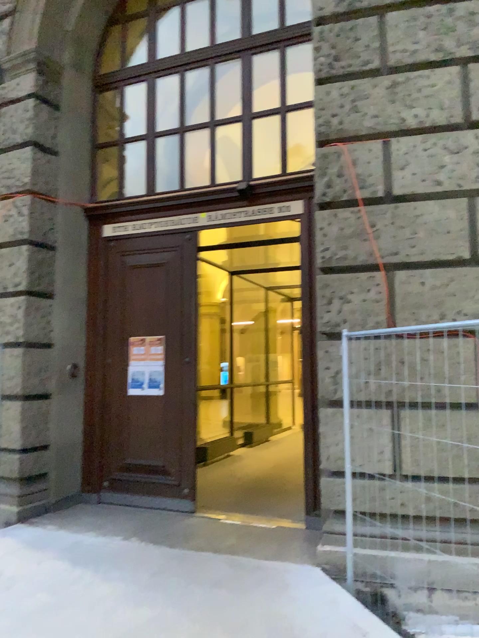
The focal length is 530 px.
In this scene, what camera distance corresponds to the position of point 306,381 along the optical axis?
13.1 ft

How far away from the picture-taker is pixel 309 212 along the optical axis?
409cm

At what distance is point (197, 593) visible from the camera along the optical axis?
3379 millimetres

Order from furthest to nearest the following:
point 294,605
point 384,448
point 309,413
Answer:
point 309,413
point 384,448
point 294,605

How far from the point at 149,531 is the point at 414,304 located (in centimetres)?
291

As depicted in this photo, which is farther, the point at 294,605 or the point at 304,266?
the point at 304,266

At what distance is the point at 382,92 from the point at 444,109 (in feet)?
1.59

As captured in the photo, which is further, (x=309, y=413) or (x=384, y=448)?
(x=309, y=413)

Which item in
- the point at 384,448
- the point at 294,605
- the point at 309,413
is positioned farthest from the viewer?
the point at 309,413

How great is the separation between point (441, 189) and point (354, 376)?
1.51 meters

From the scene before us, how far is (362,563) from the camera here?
3516 mm

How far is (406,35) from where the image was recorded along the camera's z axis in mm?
4070

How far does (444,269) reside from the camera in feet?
12.6

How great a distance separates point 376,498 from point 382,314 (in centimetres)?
131

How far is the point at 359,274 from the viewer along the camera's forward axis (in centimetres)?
398

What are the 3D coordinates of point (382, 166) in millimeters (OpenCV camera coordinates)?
(1082, -1098, 4012)

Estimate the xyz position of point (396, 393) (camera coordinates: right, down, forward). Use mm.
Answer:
(1049, 542, 3520)

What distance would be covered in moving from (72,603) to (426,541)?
2.32 meters

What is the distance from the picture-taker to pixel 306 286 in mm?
4043

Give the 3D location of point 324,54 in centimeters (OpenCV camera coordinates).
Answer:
(68, -205, 423)

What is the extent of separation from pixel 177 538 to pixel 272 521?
882mm

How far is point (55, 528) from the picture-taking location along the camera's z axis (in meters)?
4.64

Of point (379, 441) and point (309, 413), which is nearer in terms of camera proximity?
point (379, 441)
